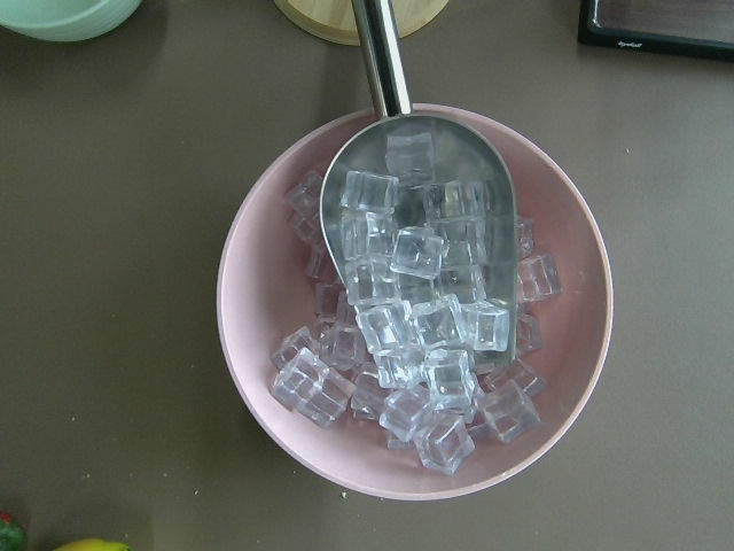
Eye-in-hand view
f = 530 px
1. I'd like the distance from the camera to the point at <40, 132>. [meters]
Somewhere near 0.38 m.
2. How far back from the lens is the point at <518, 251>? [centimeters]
31 cm from the camera.
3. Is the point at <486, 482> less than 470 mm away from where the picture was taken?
Yes.
